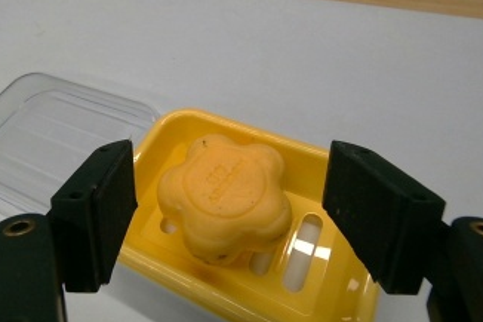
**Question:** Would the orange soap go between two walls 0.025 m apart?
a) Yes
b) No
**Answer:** b) No

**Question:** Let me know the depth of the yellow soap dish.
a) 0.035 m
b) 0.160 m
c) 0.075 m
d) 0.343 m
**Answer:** b) 0.160 m

